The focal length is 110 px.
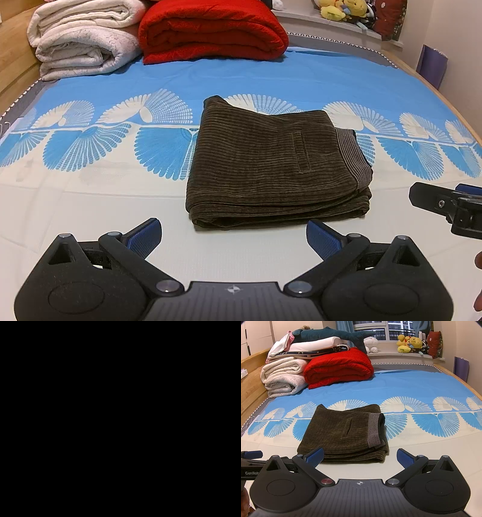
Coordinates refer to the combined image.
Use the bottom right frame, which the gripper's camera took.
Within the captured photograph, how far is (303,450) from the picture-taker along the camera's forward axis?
1.112ft

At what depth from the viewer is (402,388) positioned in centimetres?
68.3

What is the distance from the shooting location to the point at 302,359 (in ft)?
2.628

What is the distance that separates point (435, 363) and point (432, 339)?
328 mm

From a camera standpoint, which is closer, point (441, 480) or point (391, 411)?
point (441, 480)

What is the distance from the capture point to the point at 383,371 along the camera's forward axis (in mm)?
945

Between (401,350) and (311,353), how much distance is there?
0.980m

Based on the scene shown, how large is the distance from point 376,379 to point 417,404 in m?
0.426

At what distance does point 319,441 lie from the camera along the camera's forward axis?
373mm

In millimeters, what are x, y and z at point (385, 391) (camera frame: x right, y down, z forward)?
(159, -189, 672)

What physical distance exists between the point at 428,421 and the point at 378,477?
0.324 meters

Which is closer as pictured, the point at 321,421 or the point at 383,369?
the point at 321,421

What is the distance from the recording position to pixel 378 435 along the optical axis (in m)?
0.318

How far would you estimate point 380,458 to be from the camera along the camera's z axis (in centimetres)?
32.1

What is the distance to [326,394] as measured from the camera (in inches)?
29.84

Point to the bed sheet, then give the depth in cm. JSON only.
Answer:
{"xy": [414, 391], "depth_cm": 63.4}

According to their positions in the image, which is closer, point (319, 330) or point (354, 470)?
point (354, 470)

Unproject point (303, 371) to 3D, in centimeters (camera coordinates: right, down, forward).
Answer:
(-52.4, -46.3, 85.9)
